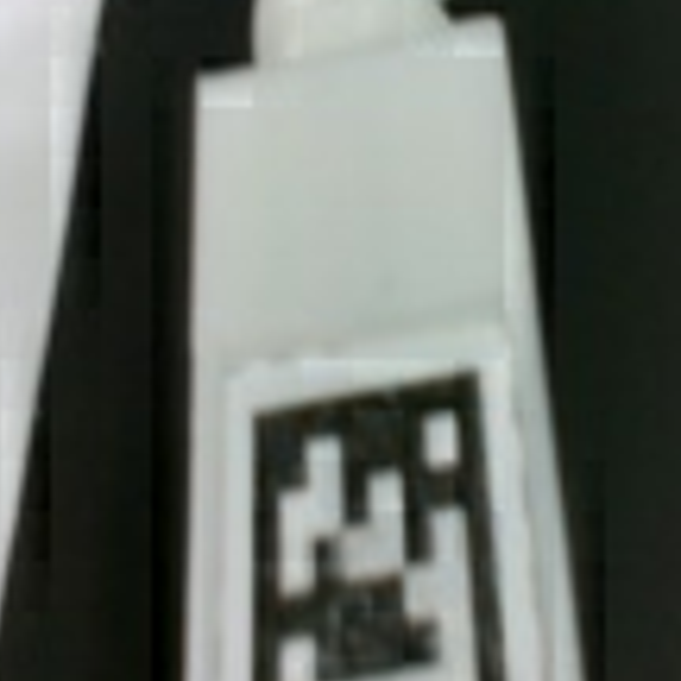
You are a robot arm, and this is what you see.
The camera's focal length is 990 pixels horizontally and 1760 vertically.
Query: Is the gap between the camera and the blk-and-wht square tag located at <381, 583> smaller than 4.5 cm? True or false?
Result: false
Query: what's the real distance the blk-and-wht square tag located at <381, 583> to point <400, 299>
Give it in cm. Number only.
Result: 1.6
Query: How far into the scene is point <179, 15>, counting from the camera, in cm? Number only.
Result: 14.3
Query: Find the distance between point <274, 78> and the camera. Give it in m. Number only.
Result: 0.098
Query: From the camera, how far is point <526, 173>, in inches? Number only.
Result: 5.0
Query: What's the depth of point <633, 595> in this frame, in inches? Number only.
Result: 4.2
